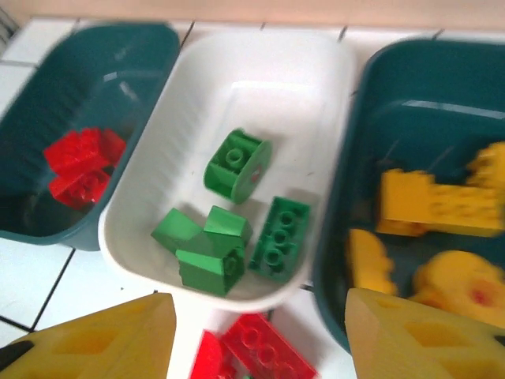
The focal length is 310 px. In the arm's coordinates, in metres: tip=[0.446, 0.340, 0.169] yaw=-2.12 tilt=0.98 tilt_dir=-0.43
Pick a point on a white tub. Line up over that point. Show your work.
White tub: pixel (260, 56)
Spot straight below the gripper: (297, 342)
Error right in the picture ≈ -0.012 m
Error up in the picture ≈ 0.251 m
Picture right, in the arm's axes = (cos(yaw), sin(yaw)) = (cos(-2.12), sin(-2.12)) = (-0.522, -0.853)
Picture up, in the arm's axes = (-sin(yaw), cos(yaw)) = (0.853, -0.522)
Move = error right × picture right + error up × picture up = -0.012 × (-0.522, -0.853) + 0.251 × (0.853, -0.522) = (0.220, -0.121) m
Goal = tip + move = (0.446, 0.340) + (0.220, -0.121) = (0.666, 0.219) m
Distance to move = √(0.220² + (-0.121)²) = 0.251 m
Lined up to begin with (within 0.02 m)? 0.251 ≥ 0.02, so no
